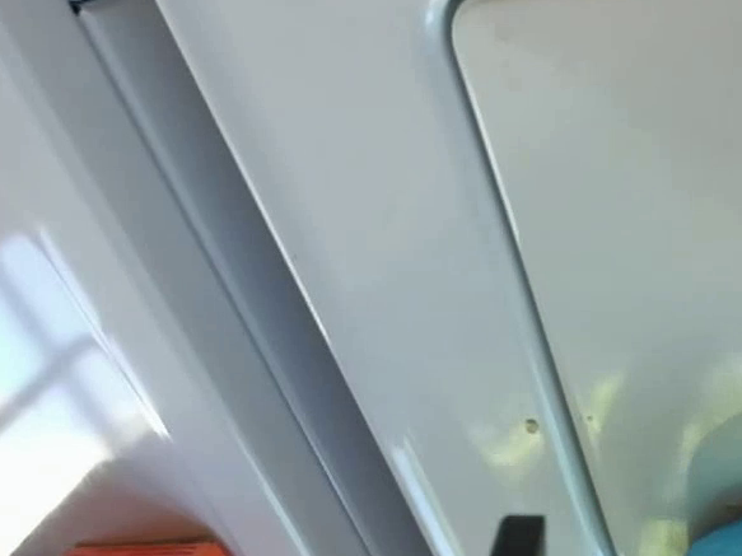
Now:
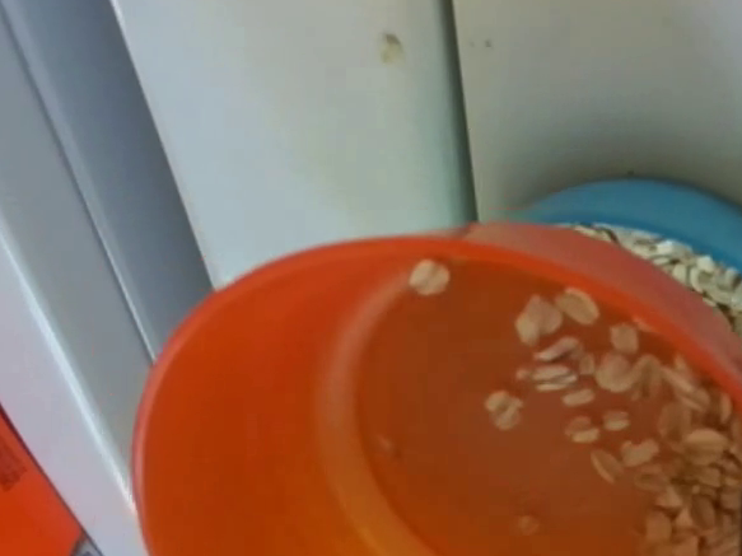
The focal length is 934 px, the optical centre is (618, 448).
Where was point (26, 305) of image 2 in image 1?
out of view
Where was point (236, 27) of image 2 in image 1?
[440, 425]
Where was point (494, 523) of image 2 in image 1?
out of view
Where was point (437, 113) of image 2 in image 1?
[567, 456]
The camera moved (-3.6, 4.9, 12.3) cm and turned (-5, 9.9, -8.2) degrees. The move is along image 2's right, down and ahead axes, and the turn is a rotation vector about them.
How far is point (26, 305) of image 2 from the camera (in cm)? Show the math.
Match in image 1: out of view, so can't triangulate
Estimated depth ≈ 30.9 cm
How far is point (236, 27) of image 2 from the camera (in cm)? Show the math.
Match in image 1: (440, 425)
Lens distortion: small
Corrected for the turn = (440, 425) rotated by (5, -9.9, 8.2) degrees = (275, 301)
Parallax in y = 301 − 27 = 274 px
Pixels from centre = 301 − 448 = -147 px
Depth = (focal length × move down − pixels from centre × move ahead) ÷ parallax = (934 × 4.9 − (-147) × 12.3) ÷ 274 = (4576.6 − (-1808.1)) ÷ 274 = 6384.7 ÷ 274 = 23.3 cm
